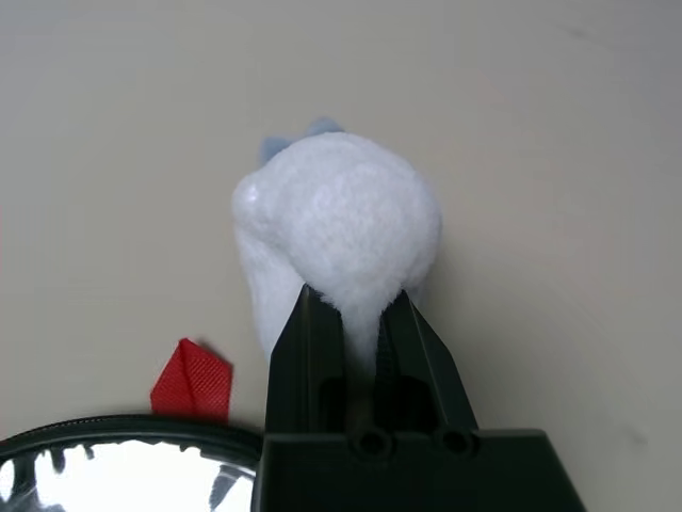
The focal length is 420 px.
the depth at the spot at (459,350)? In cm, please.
approximately 18 centimeters

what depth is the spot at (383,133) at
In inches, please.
approximately 8 inches

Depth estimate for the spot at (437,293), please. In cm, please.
approximately 19 centimeters

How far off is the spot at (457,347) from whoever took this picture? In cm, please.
approximately 18 centimeters

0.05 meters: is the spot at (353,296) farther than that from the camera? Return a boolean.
true

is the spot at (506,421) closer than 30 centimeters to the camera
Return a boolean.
true

